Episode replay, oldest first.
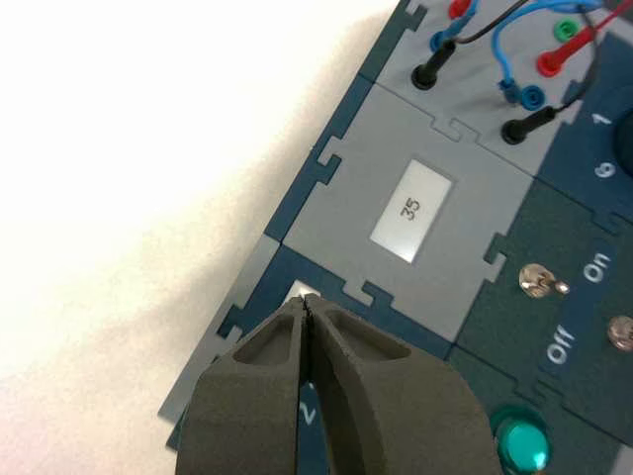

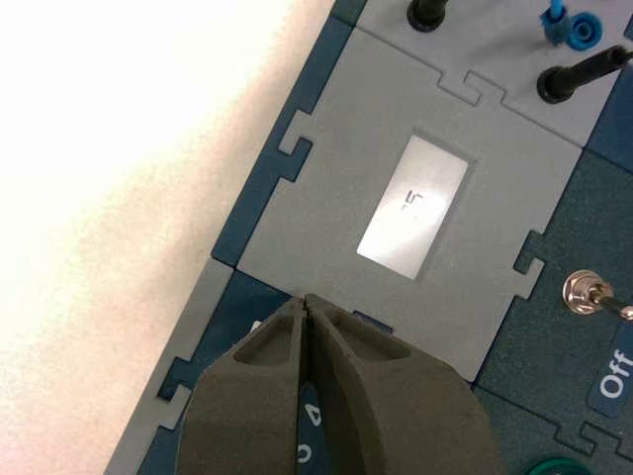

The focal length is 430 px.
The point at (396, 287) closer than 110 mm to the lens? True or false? False
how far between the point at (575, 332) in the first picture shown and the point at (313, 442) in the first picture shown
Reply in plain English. Between the point at (575, 332) in the first picture shown and the point at (313, 442) in the first picture shown, the distance is 145 mm.
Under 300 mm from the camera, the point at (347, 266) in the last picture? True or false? True
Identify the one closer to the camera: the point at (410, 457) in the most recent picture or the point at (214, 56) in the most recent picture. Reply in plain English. In the depth comparison of the point at (410, 457) in the most recent picture and the point at (214, 56) in the most recent picture, the closer one is the point at (410, 457) in the most recent picture.
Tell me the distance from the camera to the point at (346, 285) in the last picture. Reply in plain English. Looking through the camera, the point at (346, 285) in the last picture is about 159 mm away.
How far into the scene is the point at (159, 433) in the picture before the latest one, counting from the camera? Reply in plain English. Seen from the camera, the point at (159, 433) in the picture before the latest one lies at a depth of 191 mm.
